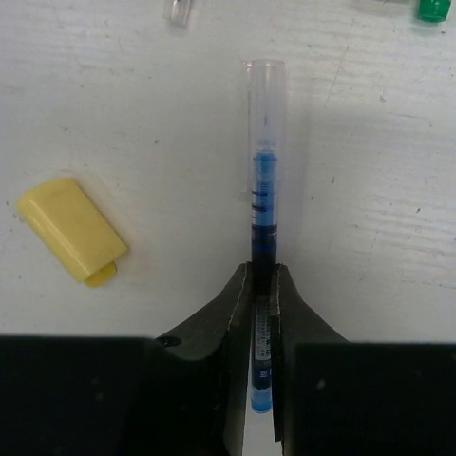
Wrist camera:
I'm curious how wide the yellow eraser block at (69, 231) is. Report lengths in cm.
2.4 centimeters
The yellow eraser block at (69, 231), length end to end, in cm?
4.6 centimeters
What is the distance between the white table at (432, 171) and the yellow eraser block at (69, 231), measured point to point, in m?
0.140 meters
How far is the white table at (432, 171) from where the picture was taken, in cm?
13.8 centimeters
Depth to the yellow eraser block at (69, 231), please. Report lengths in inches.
5.6 inches
